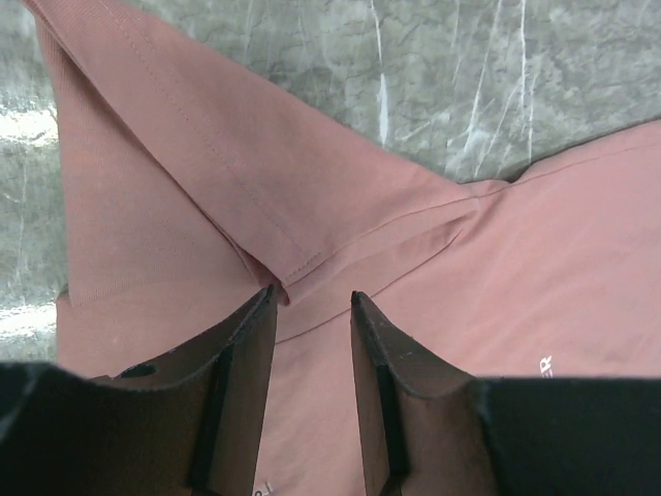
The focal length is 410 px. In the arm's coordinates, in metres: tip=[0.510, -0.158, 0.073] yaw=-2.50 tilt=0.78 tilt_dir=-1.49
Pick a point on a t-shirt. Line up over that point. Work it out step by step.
T-shirt: at (212, 188)
Going straight down, the gripper lands at: (270, 266)
Offset right in the image ≈ -0.024 m
Offset up in the image ≈ 0.037 m
Image right, in the arm's axes = (cos(yaw), sin(yaw)) = (cos(-2.50), sin(-2.50)) = (-0.801, -0.598)
Image up, in the arm's axes = (-sin(yaw), cos(yaw)) = (0.598, -0.801)
Move = offset right · image right + offset up · image up = -0.024 · (-0.801, -0.598) + 0.037 · (0.598, -0.801) = (0.041, -0.015) m
Target = tip + move = (0.510, -0.158) + (0.041, -0.015) = (0.551, -0.173) m
Distance to move = √(0.041² + (-0.015)²) = 0.044 m
Lined up already (within 0.02 m)? 0.044 ≥ 0.02, so no
